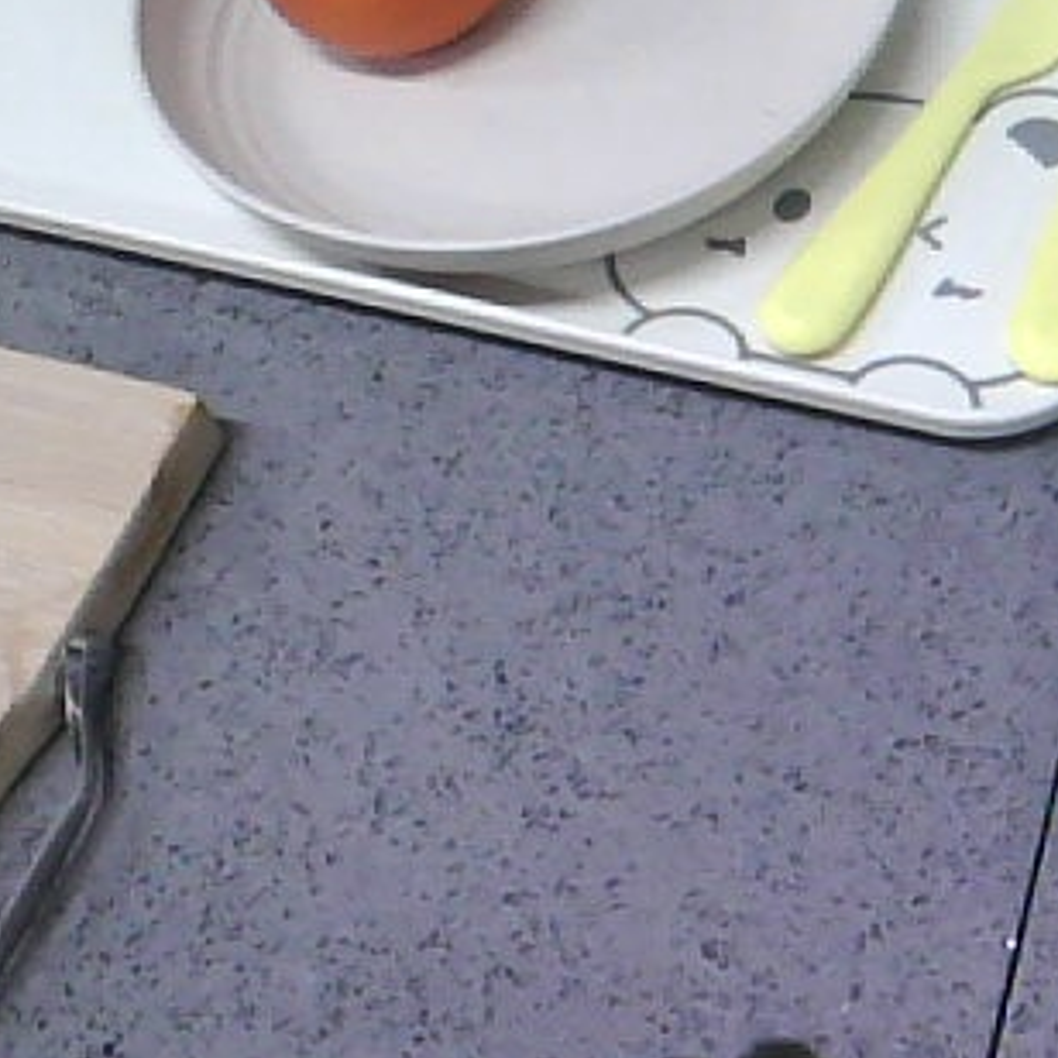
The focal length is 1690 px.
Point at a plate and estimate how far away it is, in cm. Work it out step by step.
Position in the image: (654, 70)
Edges: (156, 103), (839, 103)
Size in pixels = 839 - 156 = 683 px
Physical size ≈ 17.0 cm
Distance = focal length * physical size / size in pixels = 1690 * 17.0 / 683 = 42.1 cm
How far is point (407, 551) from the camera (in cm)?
38.1
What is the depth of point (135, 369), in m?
0.414
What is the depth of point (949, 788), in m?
0.340
